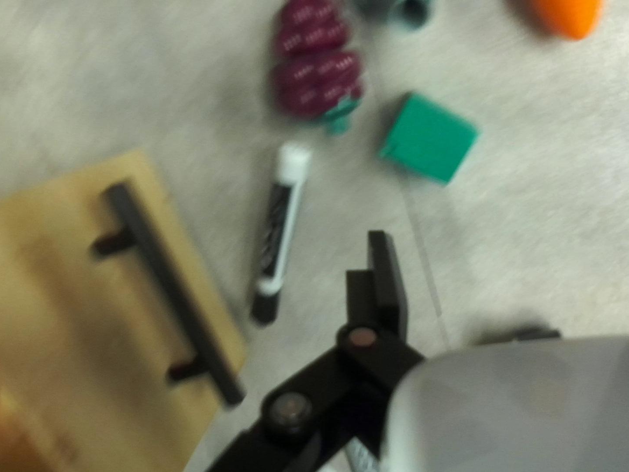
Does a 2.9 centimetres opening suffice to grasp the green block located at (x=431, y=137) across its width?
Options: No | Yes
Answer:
No
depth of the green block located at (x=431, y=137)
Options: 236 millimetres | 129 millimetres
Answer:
236 millimetres
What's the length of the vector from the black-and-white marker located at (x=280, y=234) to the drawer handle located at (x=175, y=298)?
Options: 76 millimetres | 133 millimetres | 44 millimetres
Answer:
76 millimetres
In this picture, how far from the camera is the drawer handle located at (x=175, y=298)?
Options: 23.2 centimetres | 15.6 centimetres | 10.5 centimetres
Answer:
23.2 centimetres
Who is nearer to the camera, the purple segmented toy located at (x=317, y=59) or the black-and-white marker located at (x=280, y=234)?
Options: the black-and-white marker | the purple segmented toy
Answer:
the purple segmented toy
